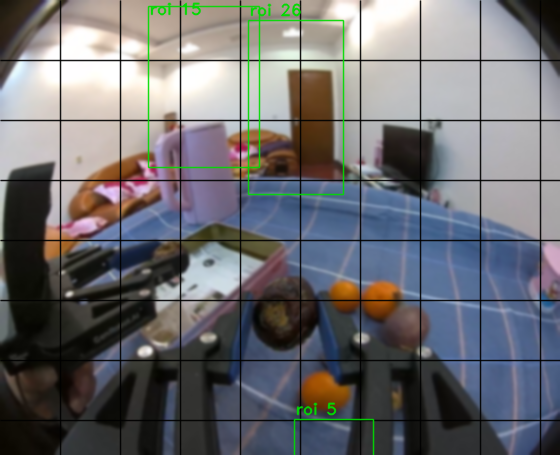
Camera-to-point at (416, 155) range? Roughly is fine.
Approximately 1.3 m
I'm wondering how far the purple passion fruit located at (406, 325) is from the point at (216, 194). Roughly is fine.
Approximately 0.4 m
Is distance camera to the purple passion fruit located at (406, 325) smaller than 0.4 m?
Yes
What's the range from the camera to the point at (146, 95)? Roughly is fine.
Approximately 2.7 m
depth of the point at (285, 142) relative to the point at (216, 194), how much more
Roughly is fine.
Approximately 3.0 m
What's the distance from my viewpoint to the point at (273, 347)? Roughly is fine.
Approximately 0.1 m
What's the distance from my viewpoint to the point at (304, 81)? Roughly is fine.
Approximately 3.4 m
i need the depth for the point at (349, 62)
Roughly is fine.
Approximately 2.5 m
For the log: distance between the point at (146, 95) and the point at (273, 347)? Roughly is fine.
Approximately 4.6 m
